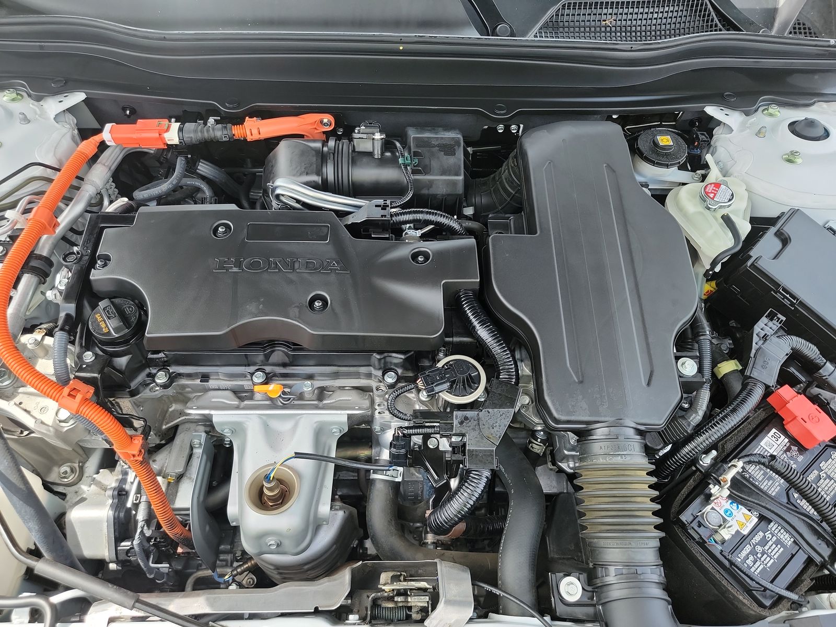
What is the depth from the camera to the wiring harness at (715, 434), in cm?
67.5
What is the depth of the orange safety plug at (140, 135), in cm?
73.2
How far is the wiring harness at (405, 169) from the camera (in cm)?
74.5
